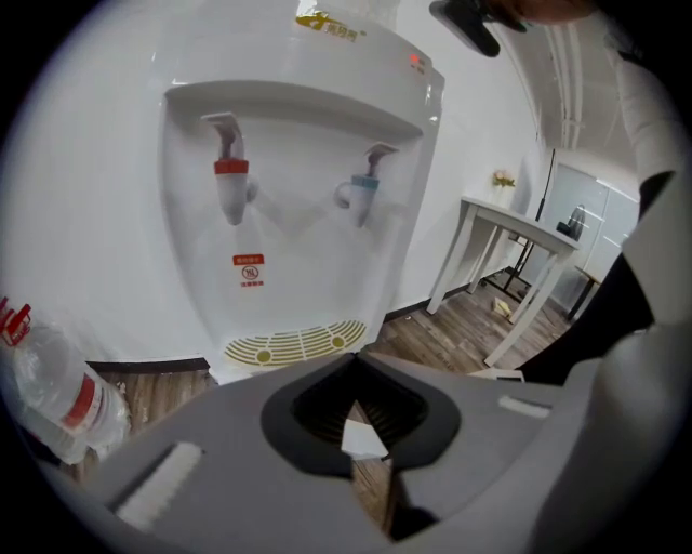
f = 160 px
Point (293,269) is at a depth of 7.5 inches.
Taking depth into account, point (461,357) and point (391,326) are 16.8 inches apart.
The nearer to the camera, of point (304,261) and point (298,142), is point (298,142).
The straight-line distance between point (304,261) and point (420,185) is 6.5 inches.
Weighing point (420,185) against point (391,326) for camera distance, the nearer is point (420,185).
